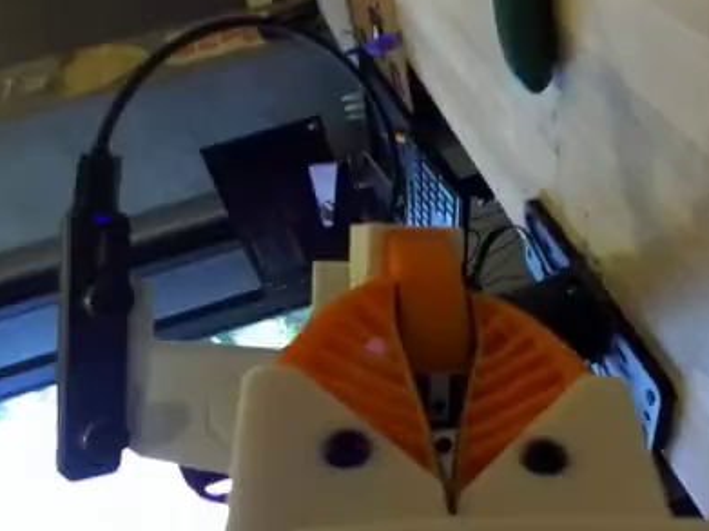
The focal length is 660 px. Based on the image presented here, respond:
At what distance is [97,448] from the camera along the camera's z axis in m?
0.328

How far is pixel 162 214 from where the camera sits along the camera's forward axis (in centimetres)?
282.0

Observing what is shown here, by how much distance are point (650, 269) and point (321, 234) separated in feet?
6.331

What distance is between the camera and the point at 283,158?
2065 mm

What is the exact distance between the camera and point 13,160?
263.8cm

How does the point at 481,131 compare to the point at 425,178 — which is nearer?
the point at 481,131

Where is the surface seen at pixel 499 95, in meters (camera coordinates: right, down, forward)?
(0.118, -0.139, 0.532)

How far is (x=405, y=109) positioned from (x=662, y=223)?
575mm

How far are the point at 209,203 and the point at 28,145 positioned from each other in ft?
2.182

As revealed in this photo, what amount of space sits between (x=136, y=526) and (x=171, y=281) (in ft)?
3.089

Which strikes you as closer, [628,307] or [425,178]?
[628,307]

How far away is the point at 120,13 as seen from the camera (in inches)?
162.63

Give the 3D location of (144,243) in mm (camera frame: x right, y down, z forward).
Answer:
(-834, -87, 2795)

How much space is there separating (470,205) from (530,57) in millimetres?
416

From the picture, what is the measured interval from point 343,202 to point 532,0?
1838 mm

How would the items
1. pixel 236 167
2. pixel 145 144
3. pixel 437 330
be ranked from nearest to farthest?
1. pixel 437 330
2. pixel 236 167
3. pixel 145 144

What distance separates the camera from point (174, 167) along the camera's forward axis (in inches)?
108.49

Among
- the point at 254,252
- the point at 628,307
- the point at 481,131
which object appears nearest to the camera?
the point at 628,307

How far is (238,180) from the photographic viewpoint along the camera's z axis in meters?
2.076

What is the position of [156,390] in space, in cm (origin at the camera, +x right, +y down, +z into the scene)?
(-9.6, 6.2, 34.0)

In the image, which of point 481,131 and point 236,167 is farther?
point 236,167

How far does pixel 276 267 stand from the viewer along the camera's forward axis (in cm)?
229.8

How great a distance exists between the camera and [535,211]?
49.6 centimetres
